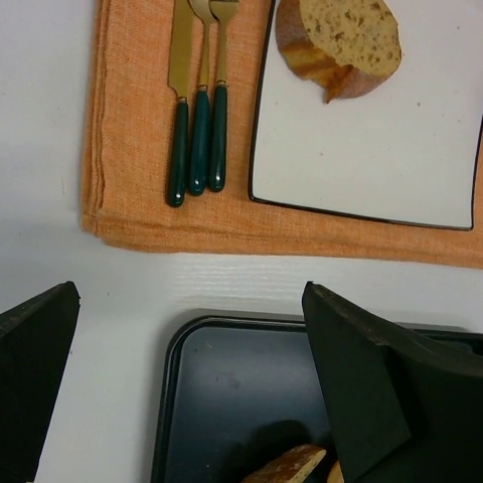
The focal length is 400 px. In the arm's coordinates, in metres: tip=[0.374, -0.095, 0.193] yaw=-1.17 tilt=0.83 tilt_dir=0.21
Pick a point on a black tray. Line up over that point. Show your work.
Black tray: at (242, 399)
Where the gripper would land: (152, 252)
Offset right in the image ≈ 0.082 m
Offset up in the image ≈ -0.140 m
Image right, in the arm's axes = (cos(yaw), sin(yaw)) = (cos(-1.17), sin(-1.17)) = (0.390, -0.921)
Image up, in the arm's axes = (-sin(yaw), cos(yaw)) = (0.921, 0.390)
Move = offset right × image right + offset up × image up = 0.082 × (0.390, -0.921) + (-0.140) × (0.921, 0.390) = (-0.097, -0.130) m
Goal = tip + move = (0.374, -0.095) + (-0.097, -0.130) = (0.277, -0.225) m
Distance to move = √((-0.097)² + (-0.130)²) = 0.162 m
Lined up before moving (within 0.02 m)? 0.162 ≥ 0.02, so no
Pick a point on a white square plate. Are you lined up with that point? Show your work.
White square plate: at (387, 155)
Where the gripper would land: (152, 252)
Offset right in the image ≈ 0.205 m
Offset up in the image ≈ 0.082 m
Image right, in the arm's axes = (cos(yaw), sin(yaw)) = (cos(-1.17), sin(-1.17)) = (0.390, -0.921)
Image up, in the arm's axes = (-sin(yaw), cos(yaw)) = (0.921, 0.390)
Move = offset right × image right + offset up × image up = 0.205 × (0.390, -0.921) + 0.082 × (0.921, 0.390) = (0.155, -0.157) m
Goal = tip + move = (0.374, -0.095) + (0.155, -0.157) = (0.529, -0.252) m
Distance to move = √(0.155² + (-0.157)²) = 0.221 m
Lined up (within 0.02 m)? 0.221 ≥ 0.02, so no
